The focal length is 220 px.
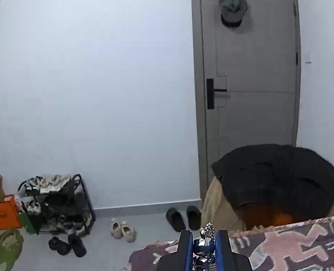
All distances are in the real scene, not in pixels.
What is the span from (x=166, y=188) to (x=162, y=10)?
1.458 metres

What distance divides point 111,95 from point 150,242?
1.158 m

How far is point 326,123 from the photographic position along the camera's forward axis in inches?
49.09

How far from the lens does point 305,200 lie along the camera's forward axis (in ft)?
2.025

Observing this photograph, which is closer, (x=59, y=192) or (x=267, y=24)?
(x=267, y=24)

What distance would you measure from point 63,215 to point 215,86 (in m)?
1.624

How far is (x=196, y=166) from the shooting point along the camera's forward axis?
1.788 m

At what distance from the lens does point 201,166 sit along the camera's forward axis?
1767 mm

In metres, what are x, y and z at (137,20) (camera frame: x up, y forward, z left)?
(0.874, 1.474, 0.245)

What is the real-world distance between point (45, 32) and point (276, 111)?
6.684 feet

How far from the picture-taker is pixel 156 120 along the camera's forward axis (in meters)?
1.681

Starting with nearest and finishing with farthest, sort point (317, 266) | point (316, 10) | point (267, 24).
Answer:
point (317, 266) < point (316, 10) < point (267, 24)

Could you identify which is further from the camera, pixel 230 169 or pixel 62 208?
pixel 62 208

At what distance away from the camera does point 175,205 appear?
187.4 centimetres

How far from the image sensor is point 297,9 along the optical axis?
138.0cm

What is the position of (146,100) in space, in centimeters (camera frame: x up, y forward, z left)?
(26.6, 164.0, 16.1)

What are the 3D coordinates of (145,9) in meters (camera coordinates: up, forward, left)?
(0.956, 1.452, 0.197)

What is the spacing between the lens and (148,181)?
1.819m

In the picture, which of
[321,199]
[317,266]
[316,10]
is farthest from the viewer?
[316,10]

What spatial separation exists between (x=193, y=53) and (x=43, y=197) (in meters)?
1.671

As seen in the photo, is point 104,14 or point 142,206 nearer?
point 104,14

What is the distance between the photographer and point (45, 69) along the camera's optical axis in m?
1.545

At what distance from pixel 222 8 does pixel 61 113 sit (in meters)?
1.449
